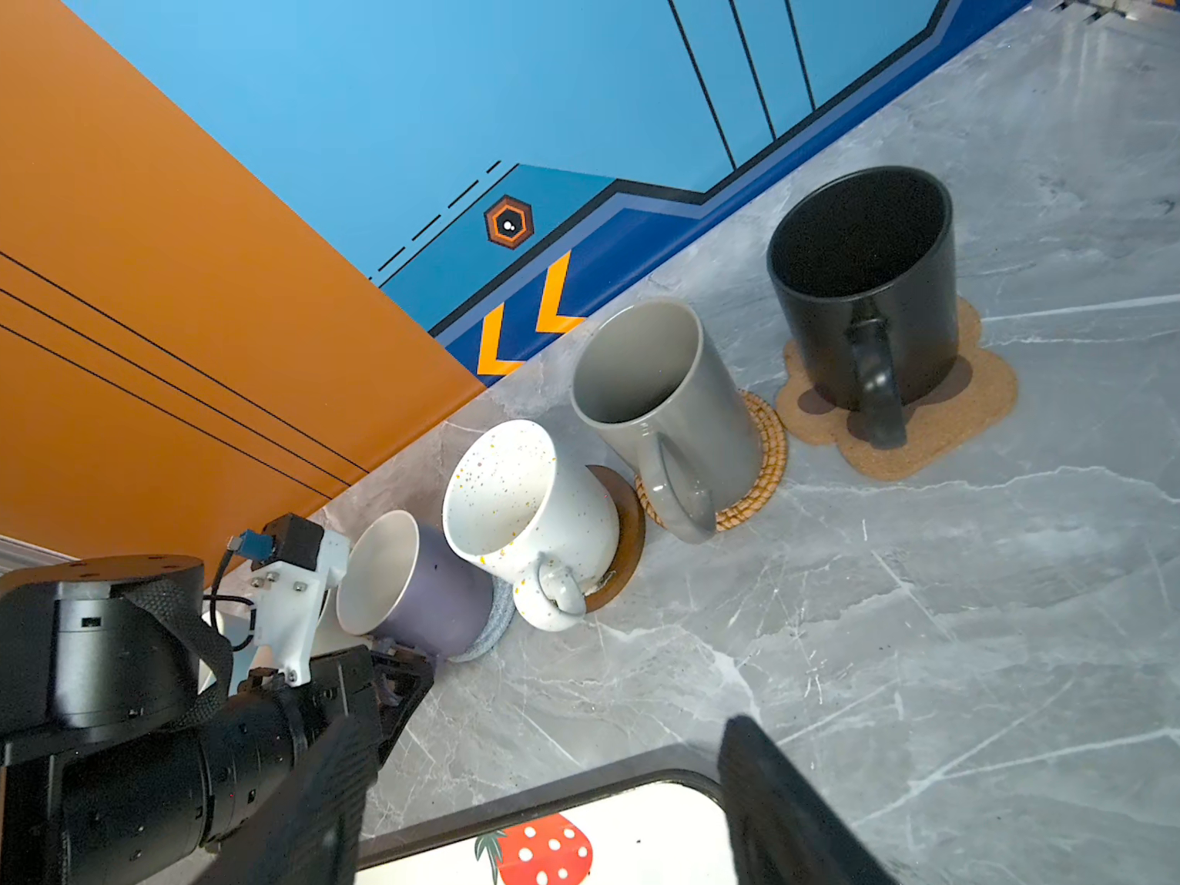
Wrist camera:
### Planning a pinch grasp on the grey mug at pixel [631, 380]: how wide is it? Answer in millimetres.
70 millimetres.

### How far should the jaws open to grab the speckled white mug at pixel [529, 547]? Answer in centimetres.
8.3 centimetres.

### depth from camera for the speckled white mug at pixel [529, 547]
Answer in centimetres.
29.5 centimetres.

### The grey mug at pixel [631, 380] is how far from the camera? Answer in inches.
12.8 inches.

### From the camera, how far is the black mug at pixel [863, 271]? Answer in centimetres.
30.3 centimetres.

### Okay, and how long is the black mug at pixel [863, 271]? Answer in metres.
0.135 metres.

